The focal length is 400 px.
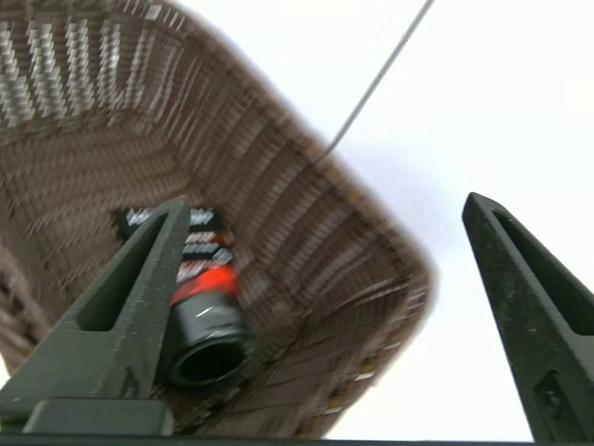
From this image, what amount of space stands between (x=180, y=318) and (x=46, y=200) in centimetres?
13.4

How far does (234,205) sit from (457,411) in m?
0.211

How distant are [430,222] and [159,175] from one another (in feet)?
0.683

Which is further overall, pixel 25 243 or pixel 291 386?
pixel 25 243

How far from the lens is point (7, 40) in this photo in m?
0.238

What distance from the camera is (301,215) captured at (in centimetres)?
28.1

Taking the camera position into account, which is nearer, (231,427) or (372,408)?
(231,427)

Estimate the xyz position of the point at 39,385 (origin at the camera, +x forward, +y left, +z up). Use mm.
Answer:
(64, 42, -27)

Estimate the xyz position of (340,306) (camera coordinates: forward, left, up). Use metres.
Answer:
(0.266, -0.029, -0.055)

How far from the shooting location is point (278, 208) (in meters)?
0.290

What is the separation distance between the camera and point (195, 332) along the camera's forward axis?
0.660ft

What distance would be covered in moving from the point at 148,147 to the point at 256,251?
128mm

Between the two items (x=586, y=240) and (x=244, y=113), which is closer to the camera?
(x=586, y=240)

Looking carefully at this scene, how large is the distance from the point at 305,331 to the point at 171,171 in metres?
0.166

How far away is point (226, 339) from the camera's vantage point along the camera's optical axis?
20.5 cm

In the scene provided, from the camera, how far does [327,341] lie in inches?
9.10

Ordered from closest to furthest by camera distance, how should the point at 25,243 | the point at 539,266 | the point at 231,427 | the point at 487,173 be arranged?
the point at 539,266, the point at 231,427, the point at 487,173, the point at 25,243

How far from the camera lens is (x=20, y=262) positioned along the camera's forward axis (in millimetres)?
147

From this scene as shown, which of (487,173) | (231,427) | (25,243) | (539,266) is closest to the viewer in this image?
(539,266)

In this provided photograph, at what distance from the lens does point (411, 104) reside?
22.9 cm

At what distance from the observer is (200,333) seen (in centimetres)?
20.1

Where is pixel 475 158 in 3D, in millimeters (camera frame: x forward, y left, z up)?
(215, -95, 34)

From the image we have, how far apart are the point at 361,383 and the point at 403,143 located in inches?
5.42
